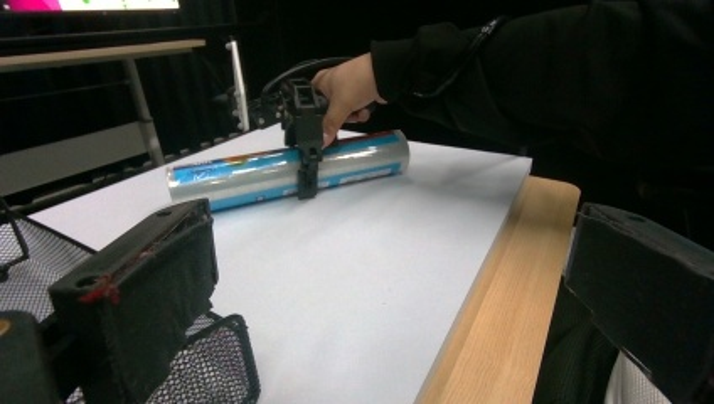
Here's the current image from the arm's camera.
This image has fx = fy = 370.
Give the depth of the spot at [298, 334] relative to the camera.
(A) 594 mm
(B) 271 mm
(B) 271 mm
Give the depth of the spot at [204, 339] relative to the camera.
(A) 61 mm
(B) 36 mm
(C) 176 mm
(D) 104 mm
(C) 176 mm
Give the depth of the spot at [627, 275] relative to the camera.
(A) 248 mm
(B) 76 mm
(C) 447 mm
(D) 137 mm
(B) 76 mm
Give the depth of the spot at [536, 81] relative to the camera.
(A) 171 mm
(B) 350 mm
(B) 350 mm
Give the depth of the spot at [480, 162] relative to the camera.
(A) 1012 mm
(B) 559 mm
(B) 559 mm
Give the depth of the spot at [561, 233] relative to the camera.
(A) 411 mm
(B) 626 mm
(A) 411 mm
